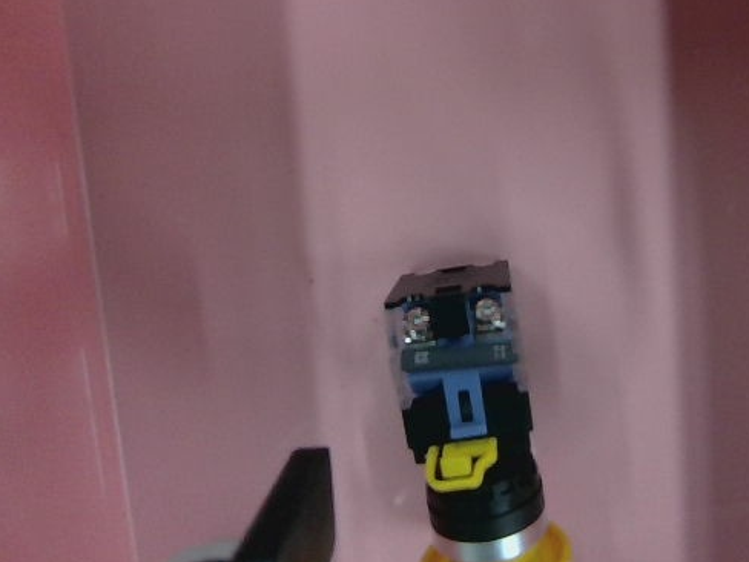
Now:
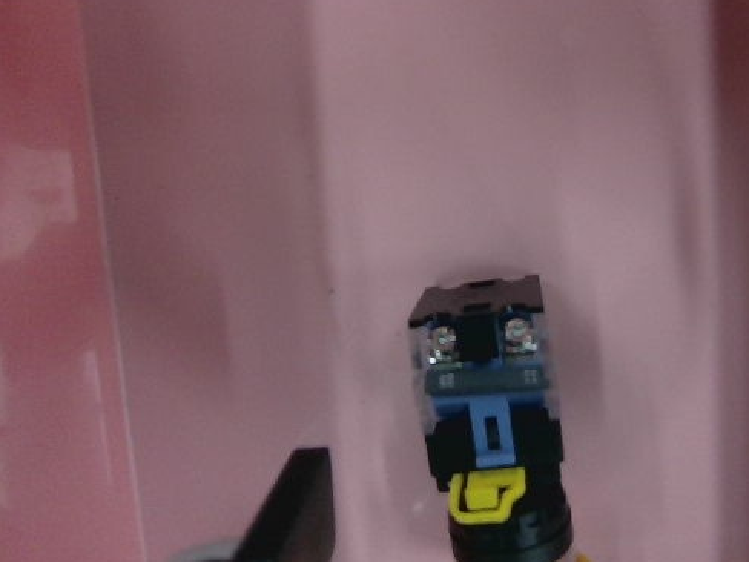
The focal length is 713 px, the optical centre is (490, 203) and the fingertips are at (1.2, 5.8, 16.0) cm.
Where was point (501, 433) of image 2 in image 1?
[473, 406]
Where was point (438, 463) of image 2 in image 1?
[415, 436]
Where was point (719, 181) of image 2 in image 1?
[673, 172]
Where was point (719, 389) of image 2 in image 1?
[676, 365]
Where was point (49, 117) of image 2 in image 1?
[36, 121]
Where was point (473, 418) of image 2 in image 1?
[447, 393]
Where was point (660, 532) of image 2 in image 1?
[626, 500]
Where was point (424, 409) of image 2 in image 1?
[400, 385]
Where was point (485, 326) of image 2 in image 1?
[457, 305]
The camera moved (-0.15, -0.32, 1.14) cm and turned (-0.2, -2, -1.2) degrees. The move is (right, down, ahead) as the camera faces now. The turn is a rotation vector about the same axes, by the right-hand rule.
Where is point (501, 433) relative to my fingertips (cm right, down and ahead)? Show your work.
Same point in image 1: (473, 406)
Lens distortion: small
Without the rotation = (473, 406) rotated by (0.2, 2, 1.2) degrees = (494, 403)
Shift in y = 403 - 433 = -30 px
Pixels from centre = 403 - 203 = 200 px
Depth = (focal length · move down - pixels from centre · move ahead) / shift = (713 · (-0.32) - 200 · 1.14) / (-30) = (-228.16 - 228) / (-30) = -456.16 / (-30) = 15.2 cm
Right of the camera = (x - centre x) · depth / focal length = (501 - 490) · 15.2 / 713 = 0.2 cm
Down from the camera = (y - centre y) · depth / focal length = (433 - 203) · 15.2 / 713 = 4.9 cm
Offset = (right, down, depth) - fingertips = (0.2, 4.9, 15.2) - (1.2, 5.8, 16.0) = (-1.0, -0.9, -0.8) cm
Between the fingers? yes
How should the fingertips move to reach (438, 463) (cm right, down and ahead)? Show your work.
Same point in image 1: (415, 436)
Lens distortion: small
Without the rotation = (415, 436) rotated by (0.2, 2, 1.2) degrees = (435, 431)
Shift in y = 431 - 463 = -32 px
Pixels from centre = 431 - 203 = 228 px
Depth = (focal length · move down - pixels from centre · move ahead) / shift = (713 · (-0.32) - 228 · 1.14) / (-32) = (-228.16 - 259.92) / (-32) = -488.08 / (-32) = 15.3 cm
Right of the camera = (x - centre x) · depth / focal length = (438 - 490) · 15.3 / 713 = -1.1 cm
Down from the camera = (y - centre y) · depth / focal length = (463 - 203) · 15.3 / 713 = 5.6 cm
Offset = (right, down, depth) - fingertips = (-1.1, 5.6, 15.3) - (1.2, 5.8, 16.0) = (-2.3, -0.2, -0.7) cm
Between the fingers? maybe
